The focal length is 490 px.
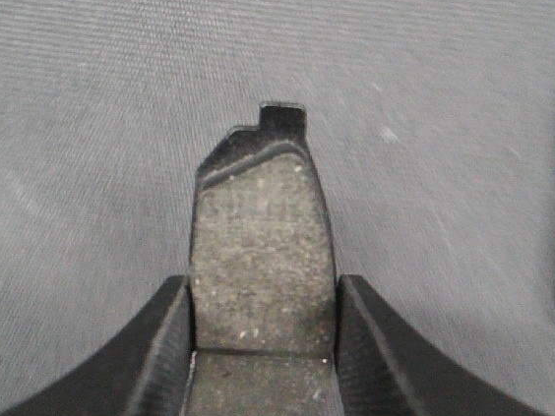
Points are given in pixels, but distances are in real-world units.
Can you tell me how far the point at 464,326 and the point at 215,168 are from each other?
11.9 centimetres

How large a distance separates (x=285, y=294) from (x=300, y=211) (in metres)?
0.020

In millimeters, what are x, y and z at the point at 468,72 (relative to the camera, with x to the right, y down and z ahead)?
(69, -49, 176)

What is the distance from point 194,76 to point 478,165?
0.358ft

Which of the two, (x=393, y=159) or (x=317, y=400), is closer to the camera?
(x=317, y=400)

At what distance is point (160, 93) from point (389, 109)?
0.279 ft

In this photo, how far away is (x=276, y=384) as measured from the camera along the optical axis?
118 mm

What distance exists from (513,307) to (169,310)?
136 mm

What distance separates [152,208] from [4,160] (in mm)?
61

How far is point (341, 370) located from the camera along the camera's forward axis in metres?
0.112

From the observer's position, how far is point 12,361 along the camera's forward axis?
0.624 feet

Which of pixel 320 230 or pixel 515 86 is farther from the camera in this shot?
pixel 515 86

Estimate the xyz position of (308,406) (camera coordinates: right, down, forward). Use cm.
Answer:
(0.7, 4.8, 11.9)

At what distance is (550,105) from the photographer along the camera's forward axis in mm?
175

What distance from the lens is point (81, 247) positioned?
0.186m

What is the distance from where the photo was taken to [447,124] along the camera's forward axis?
177 mm

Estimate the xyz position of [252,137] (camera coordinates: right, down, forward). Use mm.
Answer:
(-6, -16, 112)

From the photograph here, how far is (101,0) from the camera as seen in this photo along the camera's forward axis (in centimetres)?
18.0

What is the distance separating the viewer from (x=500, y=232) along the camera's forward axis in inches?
7.03

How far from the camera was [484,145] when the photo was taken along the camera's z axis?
0.581ft
